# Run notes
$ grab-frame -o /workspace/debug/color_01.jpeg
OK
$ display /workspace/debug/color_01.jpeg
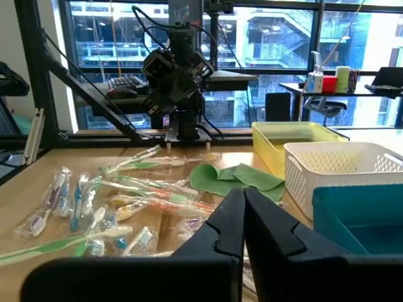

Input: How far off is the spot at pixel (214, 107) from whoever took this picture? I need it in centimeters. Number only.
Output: 341.0
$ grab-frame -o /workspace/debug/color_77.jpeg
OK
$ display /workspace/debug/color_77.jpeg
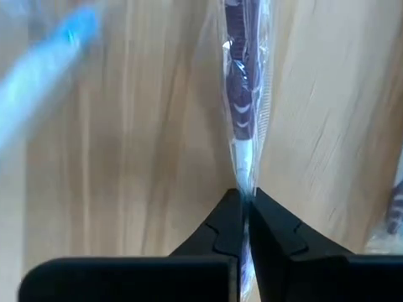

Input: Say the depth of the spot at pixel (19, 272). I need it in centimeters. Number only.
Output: 11.0
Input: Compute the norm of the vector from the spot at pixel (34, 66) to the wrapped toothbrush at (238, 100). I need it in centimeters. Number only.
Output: 6.8
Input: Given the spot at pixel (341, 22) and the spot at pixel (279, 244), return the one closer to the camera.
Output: spot at pixel (279, 244)
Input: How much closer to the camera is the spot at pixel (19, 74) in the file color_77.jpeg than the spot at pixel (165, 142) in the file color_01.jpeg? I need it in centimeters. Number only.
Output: 65.4
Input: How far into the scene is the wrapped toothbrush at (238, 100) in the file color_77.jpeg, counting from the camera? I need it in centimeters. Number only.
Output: 10.1
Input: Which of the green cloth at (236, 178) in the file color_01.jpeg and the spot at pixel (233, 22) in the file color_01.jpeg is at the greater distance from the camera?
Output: spot at pixel (233, 22) in the file color_01.jpeg
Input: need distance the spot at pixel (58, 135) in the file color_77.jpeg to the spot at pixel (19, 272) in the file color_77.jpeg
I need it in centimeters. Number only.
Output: 5.7
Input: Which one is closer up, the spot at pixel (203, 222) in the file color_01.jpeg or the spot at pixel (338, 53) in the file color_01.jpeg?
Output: spot at pixel (203, 222) in the file color_01.jpeg
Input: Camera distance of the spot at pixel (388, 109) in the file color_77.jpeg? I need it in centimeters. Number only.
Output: 11.1
